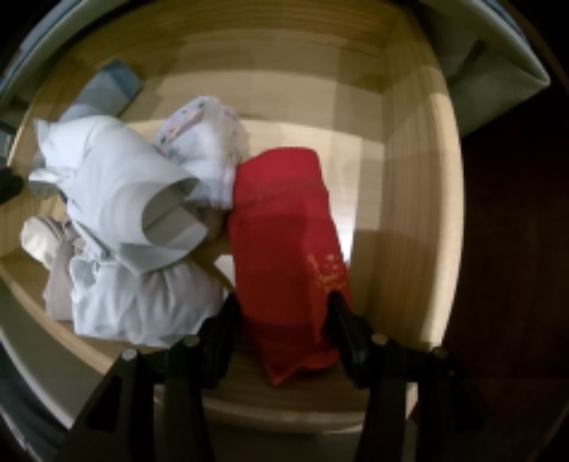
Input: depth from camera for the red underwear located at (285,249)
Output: 3.9 inches.
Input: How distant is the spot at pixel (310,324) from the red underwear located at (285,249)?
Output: 1.5 inches.
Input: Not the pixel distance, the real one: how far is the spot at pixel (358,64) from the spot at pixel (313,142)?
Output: 3.7 inches.
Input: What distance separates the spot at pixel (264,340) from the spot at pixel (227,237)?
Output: 2.5 inches.
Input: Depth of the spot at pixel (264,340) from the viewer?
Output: 3.8 inches.
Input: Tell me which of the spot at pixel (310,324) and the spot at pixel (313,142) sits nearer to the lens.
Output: The spot at pixel (310,324).
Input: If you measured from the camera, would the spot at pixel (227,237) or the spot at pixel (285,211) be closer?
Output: The spot at pixel (285,211).
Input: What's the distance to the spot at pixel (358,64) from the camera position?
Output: 5.1 inches.
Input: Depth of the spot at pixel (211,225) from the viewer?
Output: 4.5 inches.
